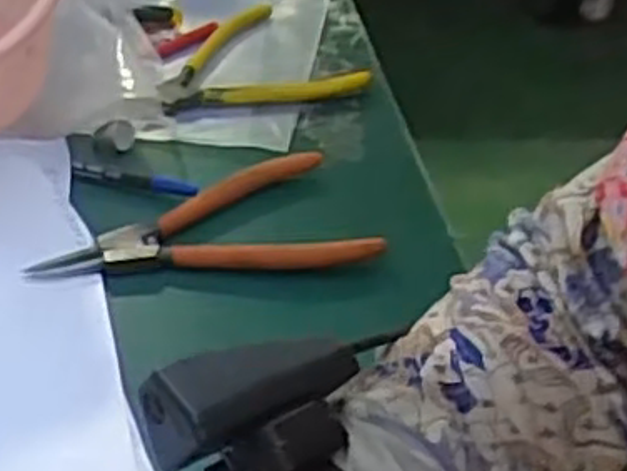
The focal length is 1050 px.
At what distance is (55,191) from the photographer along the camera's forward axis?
1.838 feet

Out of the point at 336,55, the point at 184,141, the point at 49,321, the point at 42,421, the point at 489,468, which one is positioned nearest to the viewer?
the point at 489,468

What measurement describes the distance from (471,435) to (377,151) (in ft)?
0.923

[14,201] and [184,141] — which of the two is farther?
[184,141]

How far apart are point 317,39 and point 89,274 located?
301mm

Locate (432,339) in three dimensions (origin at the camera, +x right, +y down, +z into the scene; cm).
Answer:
(4.3, 3.9, 40.5)

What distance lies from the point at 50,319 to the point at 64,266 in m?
0.036

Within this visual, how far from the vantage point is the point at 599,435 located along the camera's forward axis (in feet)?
1.318

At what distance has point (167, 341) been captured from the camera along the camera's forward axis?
506 millimetres

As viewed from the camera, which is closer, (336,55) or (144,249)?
(144,249)

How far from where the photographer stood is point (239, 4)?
763 mm

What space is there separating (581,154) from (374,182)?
1810 mm

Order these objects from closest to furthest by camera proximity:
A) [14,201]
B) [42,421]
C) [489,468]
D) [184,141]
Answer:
[489,468] < [42,421] < [14,201] < [184,141]

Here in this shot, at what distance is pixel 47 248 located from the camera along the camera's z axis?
0.534 m

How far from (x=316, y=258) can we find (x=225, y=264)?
0.045m

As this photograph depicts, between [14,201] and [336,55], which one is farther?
[336,55]

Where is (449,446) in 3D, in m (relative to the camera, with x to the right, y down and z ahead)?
(0.045, 0.071, 0.371)

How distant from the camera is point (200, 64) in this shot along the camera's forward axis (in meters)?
0.685

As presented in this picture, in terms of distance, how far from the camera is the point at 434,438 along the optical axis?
36.9 centimetres

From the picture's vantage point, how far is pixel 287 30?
29.74 inches

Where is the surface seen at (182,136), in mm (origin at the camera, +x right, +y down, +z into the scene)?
(-79, -60, 634)

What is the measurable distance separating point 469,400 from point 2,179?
29.5 centimetres

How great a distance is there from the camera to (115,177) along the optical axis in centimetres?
58.2
